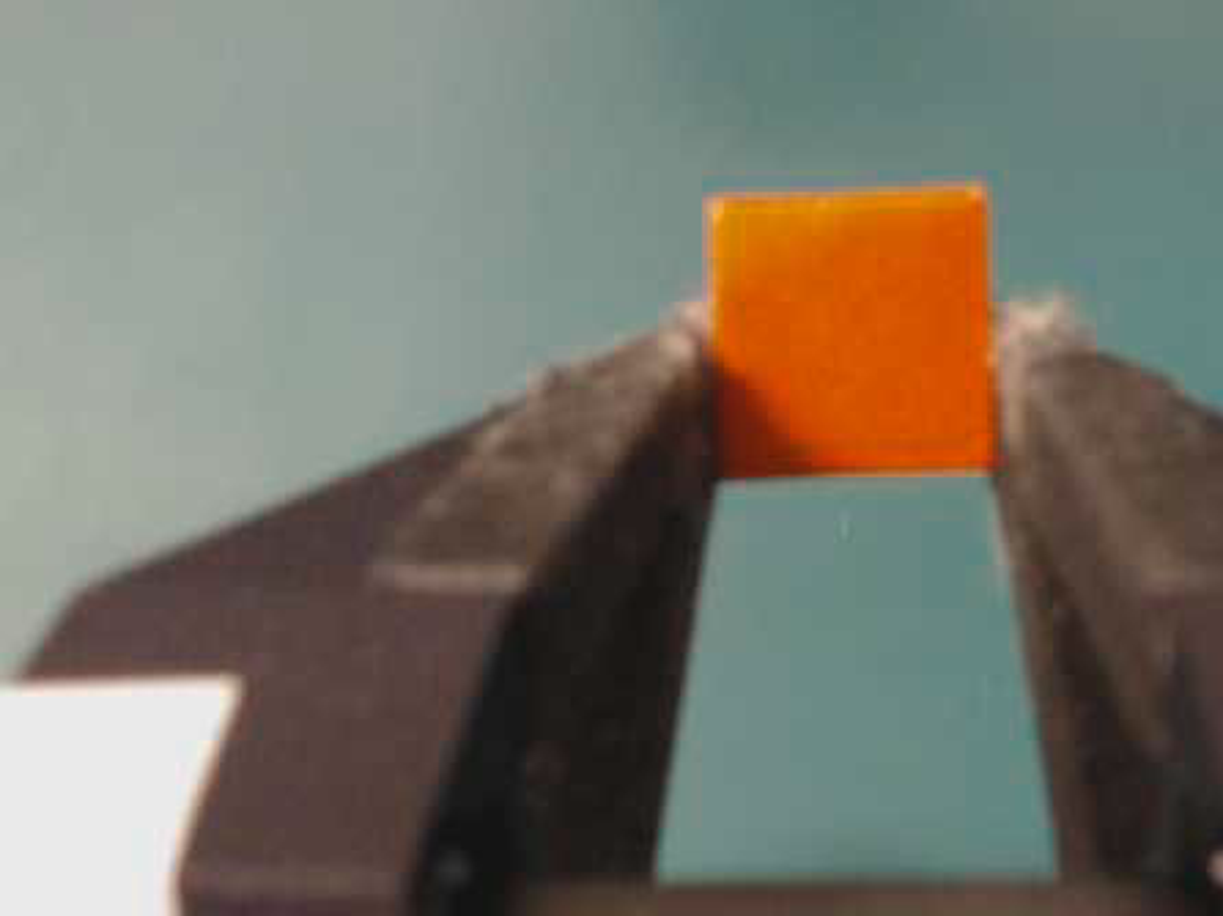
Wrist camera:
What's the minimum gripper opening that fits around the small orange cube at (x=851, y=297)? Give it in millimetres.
roughly 24 mm

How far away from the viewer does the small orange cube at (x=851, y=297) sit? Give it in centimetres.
roughly 16 cm

